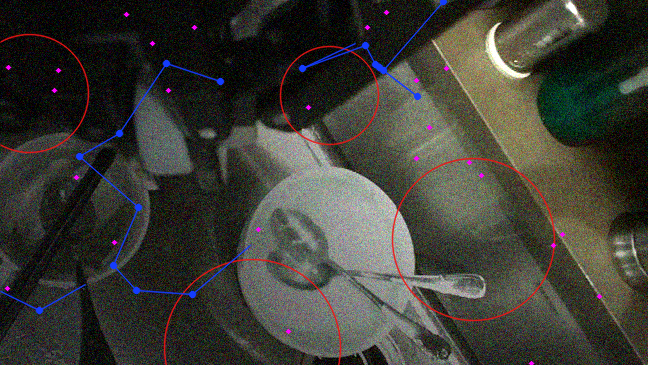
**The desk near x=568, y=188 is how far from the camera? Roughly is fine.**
It's about 42 centimetres away.

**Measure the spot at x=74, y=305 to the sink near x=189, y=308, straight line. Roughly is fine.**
Looks like 10 centimetres.

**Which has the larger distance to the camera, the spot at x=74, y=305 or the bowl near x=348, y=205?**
The bowl near x=348, y=205, I'd say.

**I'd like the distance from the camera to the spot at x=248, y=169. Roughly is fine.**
It's roughly 51 centimetres from the lens.

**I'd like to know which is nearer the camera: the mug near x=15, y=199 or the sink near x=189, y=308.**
I'd say the mug.

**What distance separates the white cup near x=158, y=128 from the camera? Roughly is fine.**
About 13 centimetres.

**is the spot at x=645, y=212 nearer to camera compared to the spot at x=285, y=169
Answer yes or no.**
yes

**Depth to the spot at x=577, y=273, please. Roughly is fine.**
It's about 41 centimetres away.

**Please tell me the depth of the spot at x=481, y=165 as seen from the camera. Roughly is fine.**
About 42 centimetres.

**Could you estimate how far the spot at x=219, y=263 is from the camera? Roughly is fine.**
Somewhere near 48 centimetres.

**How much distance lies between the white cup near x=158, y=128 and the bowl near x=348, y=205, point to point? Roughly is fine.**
Straight line: 37 centimetres.

